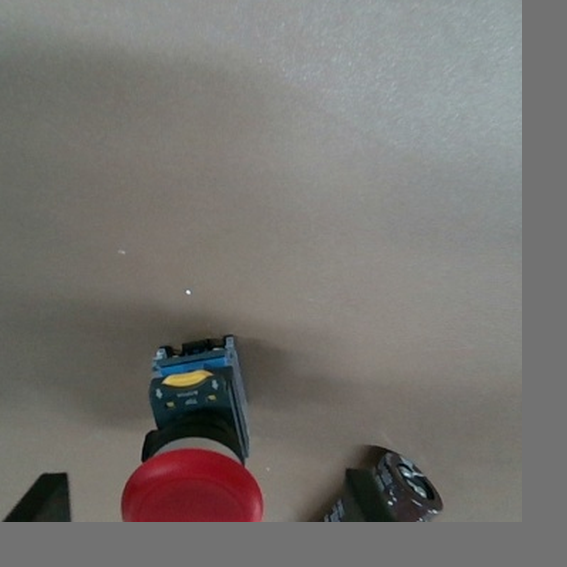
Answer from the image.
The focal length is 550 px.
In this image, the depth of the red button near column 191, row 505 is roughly 5.7 in.
